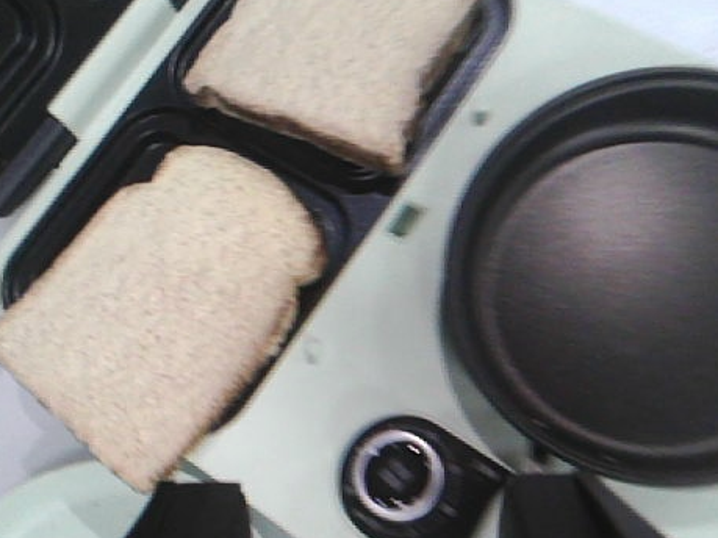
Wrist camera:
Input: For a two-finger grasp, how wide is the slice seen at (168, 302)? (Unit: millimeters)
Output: around 133 millimeters
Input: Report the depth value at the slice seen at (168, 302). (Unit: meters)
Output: around 0.323 meters
